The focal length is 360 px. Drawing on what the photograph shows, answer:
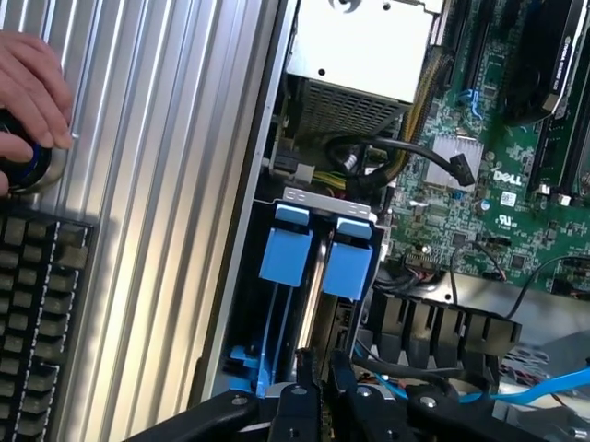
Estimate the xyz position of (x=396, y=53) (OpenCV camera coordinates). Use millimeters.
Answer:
(48, -81, 170)

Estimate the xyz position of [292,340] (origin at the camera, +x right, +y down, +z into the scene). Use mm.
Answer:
(-1, 63, 197)

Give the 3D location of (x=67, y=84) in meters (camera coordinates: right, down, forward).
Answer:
(-0.207, -0.129, 0.328)

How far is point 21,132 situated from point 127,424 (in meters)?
0.280

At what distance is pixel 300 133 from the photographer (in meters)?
0.277

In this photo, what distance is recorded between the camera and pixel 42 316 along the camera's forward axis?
11.86 inches

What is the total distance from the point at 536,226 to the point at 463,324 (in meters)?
0.144

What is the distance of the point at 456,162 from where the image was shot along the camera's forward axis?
0.262m

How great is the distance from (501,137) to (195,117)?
0.279m

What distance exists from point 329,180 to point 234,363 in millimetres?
132

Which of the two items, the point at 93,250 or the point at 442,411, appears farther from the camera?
the point at 93,250

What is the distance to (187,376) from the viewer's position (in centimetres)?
34.6

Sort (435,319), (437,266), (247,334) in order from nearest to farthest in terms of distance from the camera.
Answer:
(247,334) → (435,319) → (437,266)

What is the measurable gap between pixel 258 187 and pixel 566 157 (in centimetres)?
28.3

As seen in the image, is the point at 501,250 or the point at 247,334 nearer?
the point at 247,334

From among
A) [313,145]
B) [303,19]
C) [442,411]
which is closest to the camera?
[442,411]

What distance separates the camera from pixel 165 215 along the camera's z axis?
0.338 m

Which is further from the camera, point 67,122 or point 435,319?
point 67,122

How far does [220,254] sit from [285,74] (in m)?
0.208

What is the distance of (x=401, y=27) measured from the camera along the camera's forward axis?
6.67 inches

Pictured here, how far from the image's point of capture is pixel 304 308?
0.634 ft

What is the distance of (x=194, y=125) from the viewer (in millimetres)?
336

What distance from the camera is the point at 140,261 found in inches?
13.32
